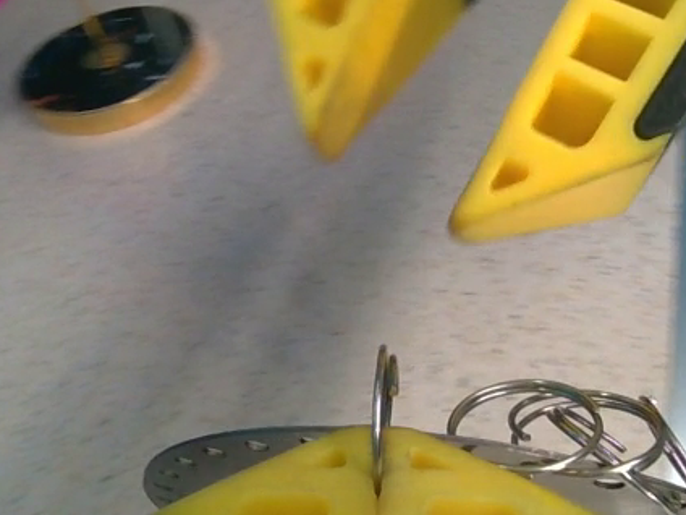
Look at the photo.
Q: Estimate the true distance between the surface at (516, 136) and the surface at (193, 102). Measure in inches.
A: 17.3in
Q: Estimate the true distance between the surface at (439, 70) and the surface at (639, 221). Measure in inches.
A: 7.8in
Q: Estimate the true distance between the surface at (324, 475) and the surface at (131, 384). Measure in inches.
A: 11.9in
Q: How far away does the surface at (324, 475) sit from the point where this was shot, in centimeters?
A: 7.5cm
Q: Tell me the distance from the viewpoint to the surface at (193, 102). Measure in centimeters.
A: 50.5cm
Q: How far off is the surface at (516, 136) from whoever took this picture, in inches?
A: 4.2in
